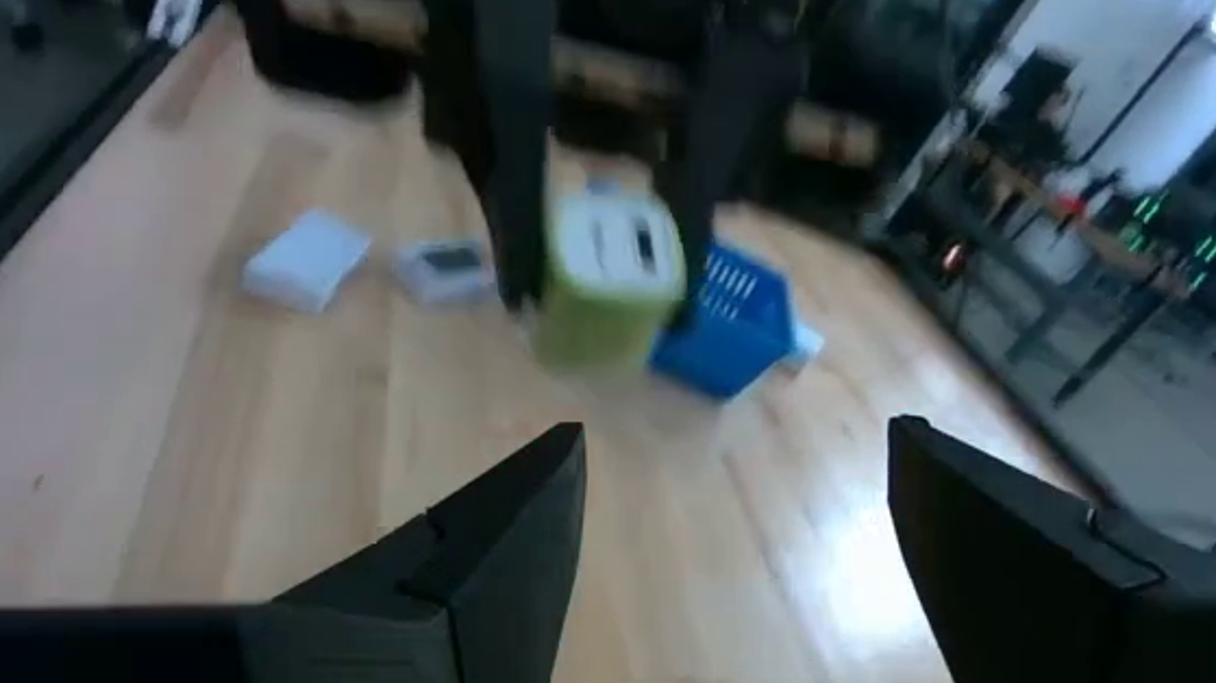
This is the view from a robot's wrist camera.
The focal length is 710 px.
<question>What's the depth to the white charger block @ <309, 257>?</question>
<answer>33.1cm</answer>
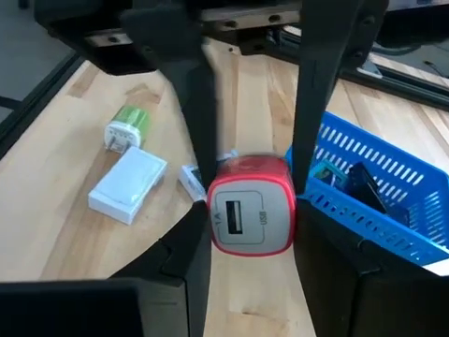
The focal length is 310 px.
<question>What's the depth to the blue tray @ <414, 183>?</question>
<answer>30.4cm</answer>
